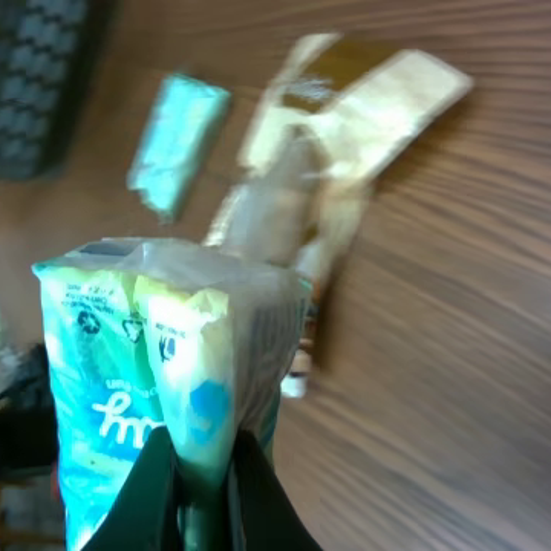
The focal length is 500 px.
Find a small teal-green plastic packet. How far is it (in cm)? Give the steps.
Pixel: (193, 101)
Edges: (150, 208), (200, 81)
Apparent span = sqrt((200 - 150)^2 + (208 - 81)^2) = 136 px
Real span ≈ 12.4 cm
Depth = focal length * real span / apparent span = 500 * 12.4 / 136 = 45.6 cm
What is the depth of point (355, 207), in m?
0.31
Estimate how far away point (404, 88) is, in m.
0.26
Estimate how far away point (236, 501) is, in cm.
6.8
